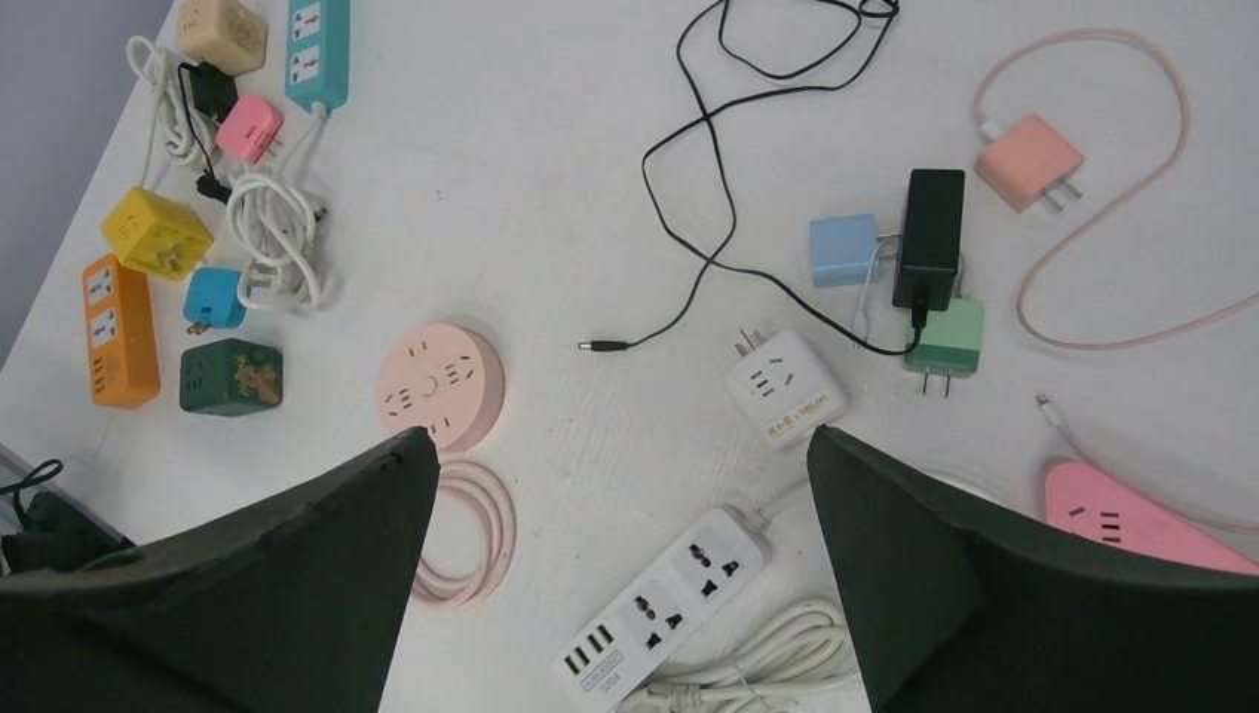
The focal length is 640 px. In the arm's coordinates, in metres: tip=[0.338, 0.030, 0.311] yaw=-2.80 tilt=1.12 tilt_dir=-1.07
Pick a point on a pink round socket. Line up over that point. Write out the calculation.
Pink round socket: at (438, 386)
Spot straight below the gripper: (770, 477)
Offset right in the image ≈ -0.242 m
Offset up in the image ≈ 0.069 m
Image right, in the arm's axes = (cos(yaw), sin(yaw)) = (cos(-2.80), sin(-2.80)) = (-0.942, -0.335)
Image up, in the arm's axes = (-sin(yaw), cos(yaw)) = (0.335, -0.942)
Move = offset right × image right + offset up × image up = -0.242 × (-0.942, -0.335) + 0.069 × (0.335, -0.942) = (0.251, 0.016) m
Goal = tip + move = (0.338, 0.030) + (0.251, 0.016) = (0.589, 0.046) m
Distance to move = √(0.251² + 0.016²) = 0.252 m
Already lined up (within 0.02 m)? 0.252 ≥ 0.02, so no
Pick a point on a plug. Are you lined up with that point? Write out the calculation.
Plug: at (1029, 159)
Spot straight below the gripper: (770, 477)
Offset right in the image ≈ 0.166 m
Offset up in the image ≈ 0.185 m
Image right, in the arm's axes = (cos(yaw), sin(yaw)) = (cos(-2.80), sin(-2.80)) = (-0.942, -0.335)
Image up, in the arm's axes = (-sin(yaw), cos(yaw)) = (0.335, -0.942)
Move = offset right × image right + offset up × image up = 0.166 × (-0.942, -0.335) + 0.185 × (0.335, -0.942) = (-0.094, -0.230) m
Goal = tip + move = (0.338, 0.030) + (-0.094, -0.230) = (0.244, -0.200) m
Distance to move = √((-0.094)² + (-0.230)²) = 0.248 m
Lined up (within 0.02 m)? 0.248 ≥ 0.02, so no
